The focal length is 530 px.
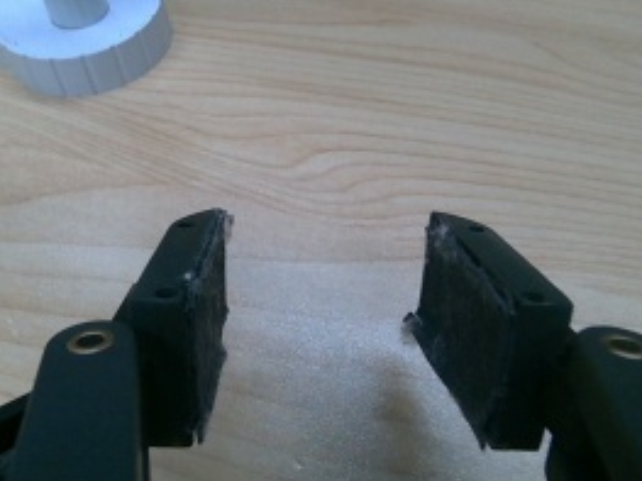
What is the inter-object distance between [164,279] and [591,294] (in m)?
0.109

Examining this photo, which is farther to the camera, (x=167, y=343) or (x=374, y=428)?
(x=374, y=428)

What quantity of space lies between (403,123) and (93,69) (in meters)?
0.100

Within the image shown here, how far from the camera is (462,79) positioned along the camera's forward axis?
0.179 metres

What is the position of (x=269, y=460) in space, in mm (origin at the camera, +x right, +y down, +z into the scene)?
(-11, 47, 113)

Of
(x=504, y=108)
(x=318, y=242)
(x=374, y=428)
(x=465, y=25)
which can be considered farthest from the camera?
(x=465, y=25)

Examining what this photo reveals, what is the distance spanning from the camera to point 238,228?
14.4 cm

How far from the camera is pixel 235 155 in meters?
0.159

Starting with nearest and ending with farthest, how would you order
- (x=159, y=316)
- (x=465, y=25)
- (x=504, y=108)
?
(x=159, y=316) < (x=504, y=108) < (x=465, y=25)

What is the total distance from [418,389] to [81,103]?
5.36 inches

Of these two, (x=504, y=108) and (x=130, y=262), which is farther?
(x=504, y=108)

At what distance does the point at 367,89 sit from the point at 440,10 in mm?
52

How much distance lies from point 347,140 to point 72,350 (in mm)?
114

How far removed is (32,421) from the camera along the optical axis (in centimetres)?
5.4

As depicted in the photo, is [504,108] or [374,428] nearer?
[374,428]

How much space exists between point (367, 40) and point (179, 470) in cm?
15.1

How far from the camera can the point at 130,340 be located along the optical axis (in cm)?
6.8

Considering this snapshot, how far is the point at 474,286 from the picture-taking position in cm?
8.5

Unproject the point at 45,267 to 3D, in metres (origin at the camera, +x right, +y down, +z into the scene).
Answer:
(-0.073, 0.007, 0.135)

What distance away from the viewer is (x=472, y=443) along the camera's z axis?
0.117 meters

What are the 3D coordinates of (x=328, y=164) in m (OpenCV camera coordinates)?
(0.002, -0.022, 0.158)

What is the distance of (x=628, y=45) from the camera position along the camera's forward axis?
19.1 cm

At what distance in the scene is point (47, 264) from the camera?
136 millimetres
